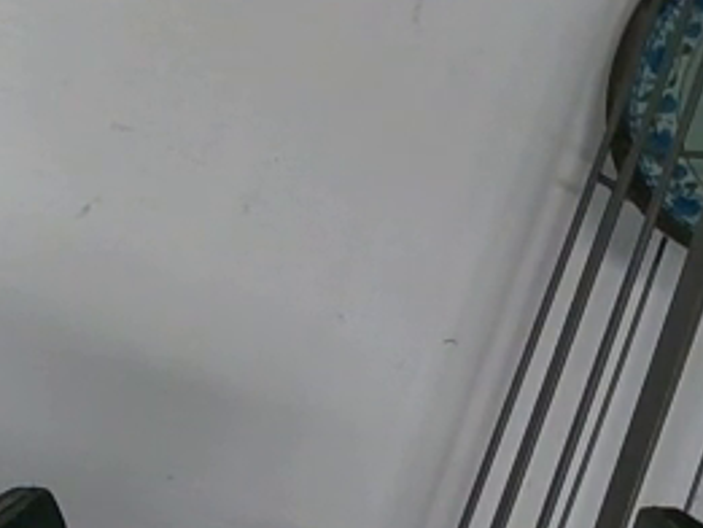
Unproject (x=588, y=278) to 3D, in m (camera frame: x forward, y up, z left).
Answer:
(0.381, -0.006, -0.085)

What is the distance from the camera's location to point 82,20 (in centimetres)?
31.6

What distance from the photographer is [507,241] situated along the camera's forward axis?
390 mm

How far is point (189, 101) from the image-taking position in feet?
1.089

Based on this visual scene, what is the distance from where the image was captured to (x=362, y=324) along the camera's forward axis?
1.191ft

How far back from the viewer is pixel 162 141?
329mm

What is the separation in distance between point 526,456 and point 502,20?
0.157 metres

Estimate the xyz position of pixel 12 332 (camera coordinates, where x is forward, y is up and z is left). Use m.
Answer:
(0.309, -0.020, 0.098)

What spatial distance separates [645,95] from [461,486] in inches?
6.19

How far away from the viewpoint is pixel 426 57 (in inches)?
14.59

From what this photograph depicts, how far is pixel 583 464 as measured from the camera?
407 mm

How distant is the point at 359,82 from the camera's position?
35.9 centimetres

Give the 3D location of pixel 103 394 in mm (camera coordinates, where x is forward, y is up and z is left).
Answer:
(322, -40, 75)

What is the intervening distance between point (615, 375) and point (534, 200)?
7.8 centimetres

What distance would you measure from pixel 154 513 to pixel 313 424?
61 millimetres

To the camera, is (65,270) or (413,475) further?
(413,475)

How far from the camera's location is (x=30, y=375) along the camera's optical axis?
312 mm

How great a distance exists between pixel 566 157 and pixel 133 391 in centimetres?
18.3
